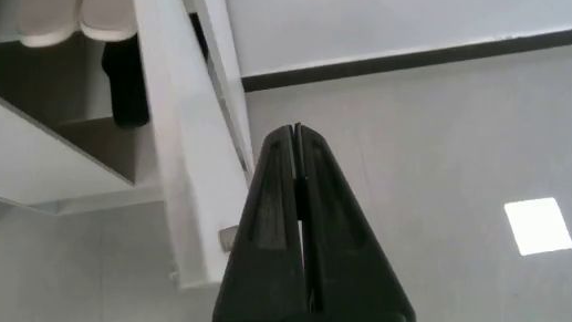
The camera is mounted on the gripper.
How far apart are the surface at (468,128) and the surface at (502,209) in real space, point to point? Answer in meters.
About 0.232 m
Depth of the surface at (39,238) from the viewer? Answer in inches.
About 37.4 in
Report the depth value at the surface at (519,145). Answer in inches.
About 39.9 in
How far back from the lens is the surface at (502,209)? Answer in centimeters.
About 96.6 cm
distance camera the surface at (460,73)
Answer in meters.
About 1.066 m
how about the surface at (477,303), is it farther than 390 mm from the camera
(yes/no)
Yes
